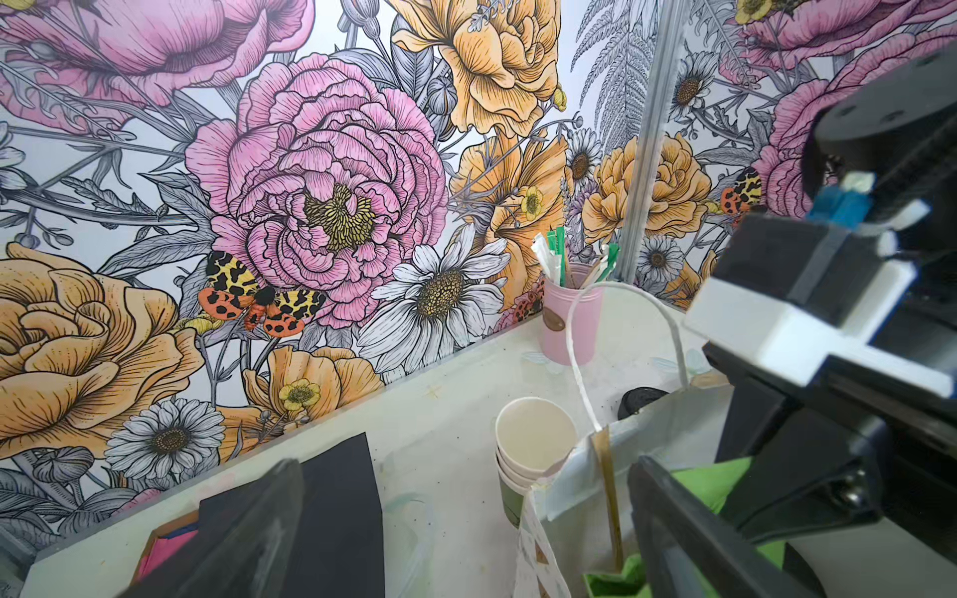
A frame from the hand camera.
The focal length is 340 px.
Input: How far should I advance the hand so its fingertips are level with the green napkin at pixel (x=713, y=480) (centimeters)?
Output: Still 3.4 cm.
Input: My fingers vs the green napkin at pixel (x=713, y=480): how far apart, left to right (centimeters)?
Output: 11.0 cm right.
